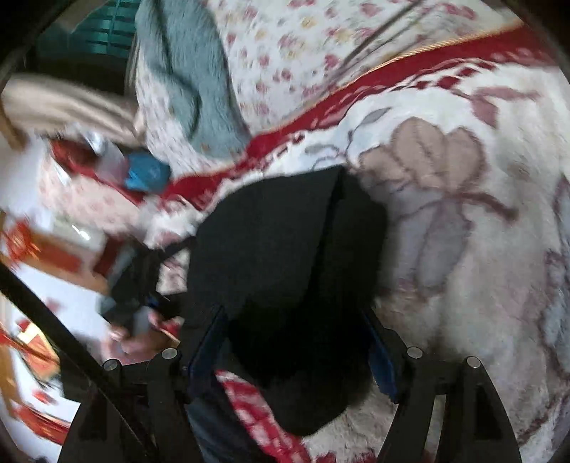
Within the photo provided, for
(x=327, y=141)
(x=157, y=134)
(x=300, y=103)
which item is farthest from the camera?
(x=157, y=134)

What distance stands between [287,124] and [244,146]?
135 mm

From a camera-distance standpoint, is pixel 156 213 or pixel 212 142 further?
pixel 156 213

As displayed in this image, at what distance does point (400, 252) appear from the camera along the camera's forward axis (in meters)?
0.104

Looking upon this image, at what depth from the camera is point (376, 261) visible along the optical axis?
4.28 inches

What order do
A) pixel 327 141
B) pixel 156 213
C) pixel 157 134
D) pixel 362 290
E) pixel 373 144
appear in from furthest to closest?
pixel 156 213 → pixel 157 134 → pixel 327 141 → pixel 373 144 → pixel 362 290

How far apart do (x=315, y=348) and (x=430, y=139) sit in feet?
0.485

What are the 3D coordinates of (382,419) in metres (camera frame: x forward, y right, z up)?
(0.082, 0.050, -0.088)

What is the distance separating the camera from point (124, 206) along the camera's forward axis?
4.216ft

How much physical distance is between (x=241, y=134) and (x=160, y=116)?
16.93 inches

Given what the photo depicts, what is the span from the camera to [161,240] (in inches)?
24.54

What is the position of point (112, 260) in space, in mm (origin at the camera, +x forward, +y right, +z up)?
(1232, -1268, -60)

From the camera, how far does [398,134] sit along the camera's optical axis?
131 mm

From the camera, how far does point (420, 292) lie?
0.093 metres

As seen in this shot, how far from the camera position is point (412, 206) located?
0.350 ft

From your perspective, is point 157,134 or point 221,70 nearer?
point 221,70

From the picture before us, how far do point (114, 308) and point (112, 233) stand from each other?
1.632m

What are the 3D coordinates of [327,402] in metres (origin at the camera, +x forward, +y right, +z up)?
(0.093, 0.021, -0.077)

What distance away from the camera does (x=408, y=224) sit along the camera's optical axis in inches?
4.13

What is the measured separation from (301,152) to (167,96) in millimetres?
571

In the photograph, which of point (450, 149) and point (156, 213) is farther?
point (156, 213)

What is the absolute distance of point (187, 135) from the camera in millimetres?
538

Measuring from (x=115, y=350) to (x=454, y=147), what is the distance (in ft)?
1.244
